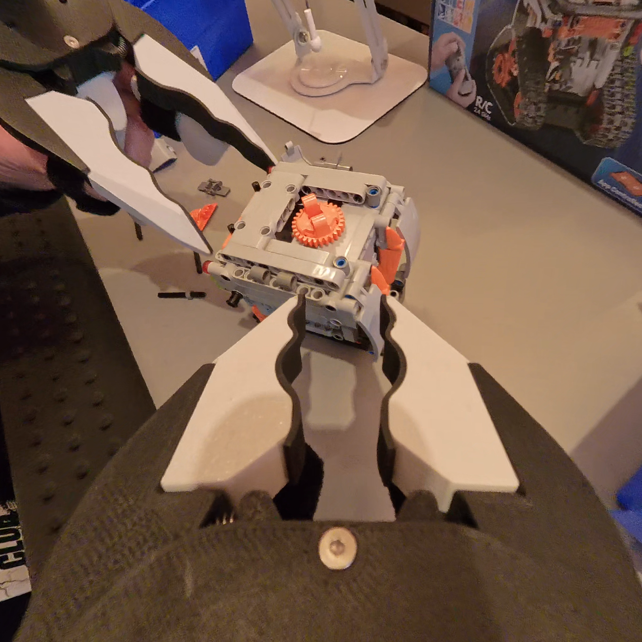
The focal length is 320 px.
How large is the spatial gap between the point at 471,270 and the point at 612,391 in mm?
128

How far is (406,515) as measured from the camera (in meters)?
0.056

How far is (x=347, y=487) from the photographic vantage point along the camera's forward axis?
205 millimetres

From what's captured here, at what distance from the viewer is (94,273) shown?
33.2 cm

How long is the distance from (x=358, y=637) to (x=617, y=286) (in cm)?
29.8

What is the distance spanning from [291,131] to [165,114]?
200 millimetres

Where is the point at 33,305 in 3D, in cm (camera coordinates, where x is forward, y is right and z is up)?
(30.7, -25.6, 1.3)

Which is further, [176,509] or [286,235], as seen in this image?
[286,235]

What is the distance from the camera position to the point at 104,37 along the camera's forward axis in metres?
0.183

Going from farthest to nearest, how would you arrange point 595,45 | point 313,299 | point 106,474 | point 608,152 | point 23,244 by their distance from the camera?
point 23,244
point 608,152
point 595,45
point 313,299
point 106,474

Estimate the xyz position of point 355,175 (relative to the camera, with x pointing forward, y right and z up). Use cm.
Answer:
(18.1, 2.1, 8.1)

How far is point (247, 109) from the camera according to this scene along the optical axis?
424mm

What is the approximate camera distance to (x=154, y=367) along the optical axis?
10.86 inches

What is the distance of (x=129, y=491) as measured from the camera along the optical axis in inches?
2.45

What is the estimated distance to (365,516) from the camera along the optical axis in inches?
7.68

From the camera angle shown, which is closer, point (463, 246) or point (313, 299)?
point (313, 299)

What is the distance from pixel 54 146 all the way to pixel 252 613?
0.210 m

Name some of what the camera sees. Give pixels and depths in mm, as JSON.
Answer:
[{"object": "black axle", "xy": [180, 295], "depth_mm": 302}]
